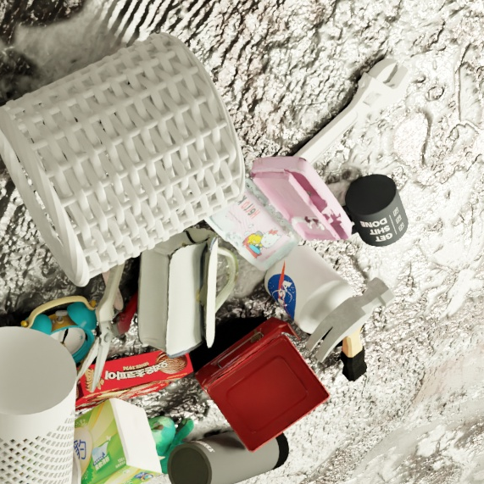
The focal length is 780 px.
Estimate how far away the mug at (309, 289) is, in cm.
112.2
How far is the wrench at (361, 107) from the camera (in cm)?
99.9
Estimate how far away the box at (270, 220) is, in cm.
100.7
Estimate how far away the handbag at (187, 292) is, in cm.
100.3
